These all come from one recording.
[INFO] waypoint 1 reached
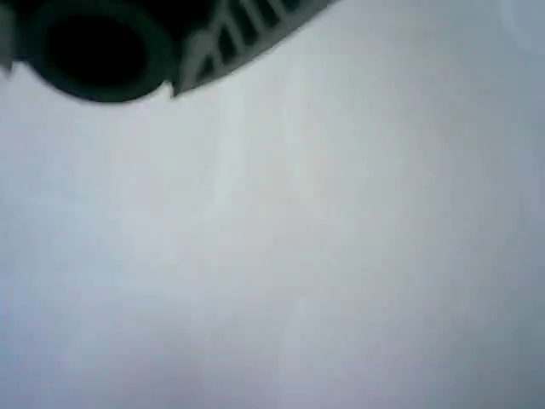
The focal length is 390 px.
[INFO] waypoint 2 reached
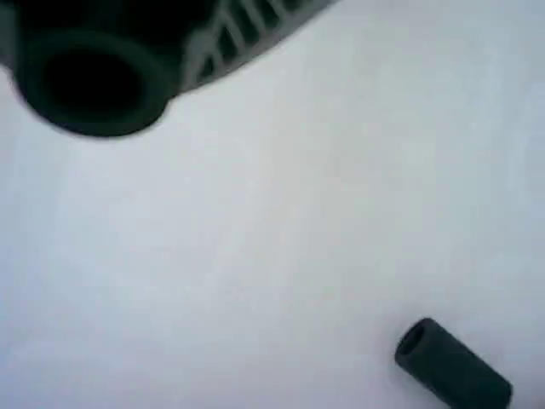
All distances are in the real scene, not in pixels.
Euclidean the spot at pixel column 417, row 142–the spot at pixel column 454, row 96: 4.0 centimeters
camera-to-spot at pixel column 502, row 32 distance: 26.8 centimeters
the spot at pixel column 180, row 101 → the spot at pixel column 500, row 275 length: 26.1 centimeters
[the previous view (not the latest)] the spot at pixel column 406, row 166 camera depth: 20.0 centimeters
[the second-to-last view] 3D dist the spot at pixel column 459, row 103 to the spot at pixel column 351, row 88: 5.2 centimeters
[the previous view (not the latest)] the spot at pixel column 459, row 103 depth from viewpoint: 18.5 centimeters
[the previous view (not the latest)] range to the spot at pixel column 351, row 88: 18.6 centimeters
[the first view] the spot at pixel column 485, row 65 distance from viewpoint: 17.7 centimeters
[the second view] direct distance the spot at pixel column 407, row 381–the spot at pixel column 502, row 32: 25.7 centimeters
